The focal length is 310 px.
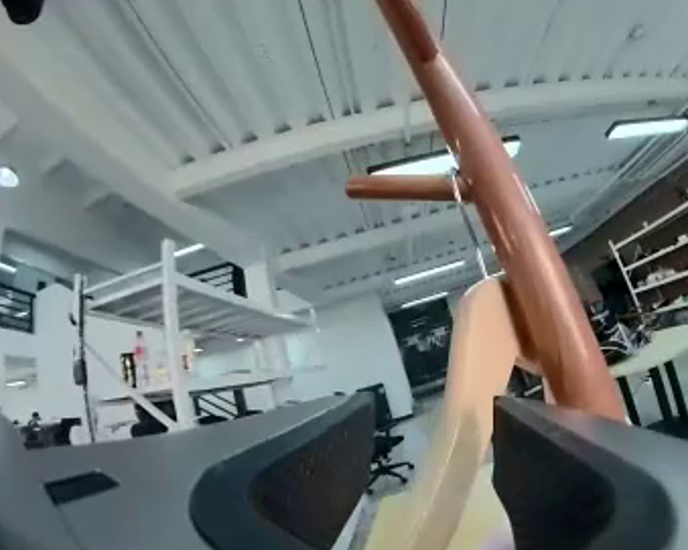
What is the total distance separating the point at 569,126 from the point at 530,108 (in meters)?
0.957

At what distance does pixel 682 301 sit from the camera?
257.6 centimetres

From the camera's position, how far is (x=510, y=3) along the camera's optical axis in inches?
44.84

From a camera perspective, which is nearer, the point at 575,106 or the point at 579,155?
the point at 575,106

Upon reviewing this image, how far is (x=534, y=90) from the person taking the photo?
67.63 inches

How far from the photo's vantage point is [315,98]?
175.0 centimetres

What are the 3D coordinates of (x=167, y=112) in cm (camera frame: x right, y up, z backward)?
(-108.1, 90.6, -164.2)

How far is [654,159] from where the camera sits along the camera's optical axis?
2.550 m

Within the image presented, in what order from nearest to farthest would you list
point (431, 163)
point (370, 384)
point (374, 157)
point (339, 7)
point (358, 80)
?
point (339, 7)
point (358, 80)
point (431, 163)
point (374, 157)
point (370, 384)

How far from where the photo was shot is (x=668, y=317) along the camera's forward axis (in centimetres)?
298.9

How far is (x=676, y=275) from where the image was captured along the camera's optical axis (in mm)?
2609

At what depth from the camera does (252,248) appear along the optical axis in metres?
3.192

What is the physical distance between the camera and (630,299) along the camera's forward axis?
3.819 metres

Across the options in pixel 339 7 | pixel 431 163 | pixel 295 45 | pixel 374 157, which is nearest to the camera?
pixel 339 7

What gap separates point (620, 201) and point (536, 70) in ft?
11.649

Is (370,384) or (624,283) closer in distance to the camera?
(624,283)

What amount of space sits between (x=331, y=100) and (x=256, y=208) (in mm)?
1320

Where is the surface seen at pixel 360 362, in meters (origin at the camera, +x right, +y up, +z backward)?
(0.276, -1.680, -5.938)

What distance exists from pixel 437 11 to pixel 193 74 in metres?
1.326

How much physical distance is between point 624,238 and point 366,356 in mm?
5110

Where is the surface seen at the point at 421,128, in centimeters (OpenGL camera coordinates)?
(48.5, 98.5, -188.6)

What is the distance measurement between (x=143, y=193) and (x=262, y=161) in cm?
81.7

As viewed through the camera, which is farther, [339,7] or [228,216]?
[228,216]
